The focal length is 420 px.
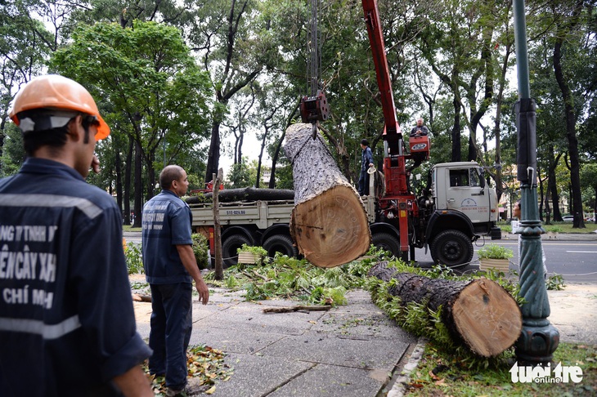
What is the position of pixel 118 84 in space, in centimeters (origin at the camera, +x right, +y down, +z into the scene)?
(-620, -392, 1455)

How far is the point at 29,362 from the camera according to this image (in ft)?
4.17

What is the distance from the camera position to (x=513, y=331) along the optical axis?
12.9 ft

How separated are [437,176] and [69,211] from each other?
34.4ft

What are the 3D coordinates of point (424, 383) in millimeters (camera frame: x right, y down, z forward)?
(1075, 1577, 3600)

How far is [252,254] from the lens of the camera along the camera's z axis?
34.4 ft

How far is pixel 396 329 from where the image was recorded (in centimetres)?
531

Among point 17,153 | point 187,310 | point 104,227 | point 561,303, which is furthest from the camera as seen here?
point 17,153

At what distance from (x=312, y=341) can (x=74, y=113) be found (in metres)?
4.01

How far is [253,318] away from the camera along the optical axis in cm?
599

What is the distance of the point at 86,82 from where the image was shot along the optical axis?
600 inches

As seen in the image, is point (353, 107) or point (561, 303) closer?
point (561, 303)

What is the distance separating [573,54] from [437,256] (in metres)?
21.2

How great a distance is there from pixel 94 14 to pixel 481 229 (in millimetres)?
23080

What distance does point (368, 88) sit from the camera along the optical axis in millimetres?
17812

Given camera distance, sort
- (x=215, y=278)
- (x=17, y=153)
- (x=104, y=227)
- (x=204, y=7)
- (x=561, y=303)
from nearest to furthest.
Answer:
(x=104, y=227), (x=561, y=303), (x=215, y=278), (x=204, y=7), (x=17, y=153)

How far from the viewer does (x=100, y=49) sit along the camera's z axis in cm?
1374

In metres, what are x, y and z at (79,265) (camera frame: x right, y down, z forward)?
(-0.66, 0.20, 1.27)

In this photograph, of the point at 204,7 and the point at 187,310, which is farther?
the point at 204,7

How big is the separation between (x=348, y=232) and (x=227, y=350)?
187cm

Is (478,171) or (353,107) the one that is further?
(353,107)

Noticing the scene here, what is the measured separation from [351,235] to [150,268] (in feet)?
7.66

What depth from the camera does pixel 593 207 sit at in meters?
71.2
